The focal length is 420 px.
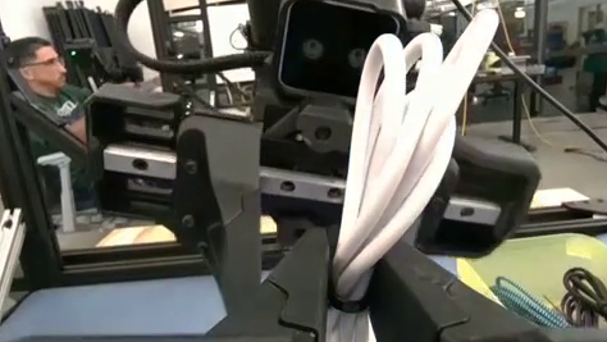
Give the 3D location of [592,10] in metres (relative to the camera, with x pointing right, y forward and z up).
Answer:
(2.786, 3.912, 1.542)

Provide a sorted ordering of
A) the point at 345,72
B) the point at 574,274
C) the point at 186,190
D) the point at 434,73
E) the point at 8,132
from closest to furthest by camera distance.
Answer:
the point at 434,73
the point at 186,190
the point at 345,72
the point at 574,274
the point at 8,132

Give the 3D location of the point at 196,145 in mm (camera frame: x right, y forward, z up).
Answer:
(-36, 140, 9)

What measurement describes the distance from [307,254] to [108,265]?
1.677ft

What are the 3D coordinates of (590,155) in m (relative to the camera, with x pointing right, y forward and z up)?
(2.273, 3.196, 0.121)

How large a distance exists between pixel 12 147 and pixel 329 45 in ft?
1.49

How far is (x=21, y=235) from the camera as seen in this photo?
0.48 m

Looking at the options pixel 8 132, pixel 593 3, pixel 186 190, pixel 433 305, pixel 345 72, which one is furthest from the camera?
pixel 593 3

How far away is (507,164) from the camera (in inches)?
6.67

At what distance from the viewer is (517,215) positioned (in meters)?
0.17

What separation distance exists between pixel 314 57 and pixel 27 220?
1.545ft

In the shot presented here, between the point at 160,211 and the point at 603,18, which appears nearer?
the point at 160,211

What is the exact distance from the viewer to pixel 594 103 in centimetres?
412.9

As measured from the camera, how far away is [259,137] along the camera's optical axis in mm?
142

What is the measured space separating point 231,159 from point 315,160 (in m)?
0.05

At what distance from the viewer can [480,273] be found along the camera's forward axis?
0.37 metres

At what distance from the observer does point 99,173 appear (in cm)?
16.5

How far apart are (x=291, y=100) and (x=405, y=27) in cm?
5.3

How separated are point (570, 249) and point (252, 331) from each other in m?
0.40

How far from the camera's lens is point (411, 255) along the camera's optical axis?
8.6 centimetres

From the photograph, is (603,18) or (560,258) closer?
(560,258)

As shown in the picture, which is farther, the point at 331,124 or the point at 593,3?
the point at 593,3

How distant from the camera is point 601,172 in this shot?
9.199 ft
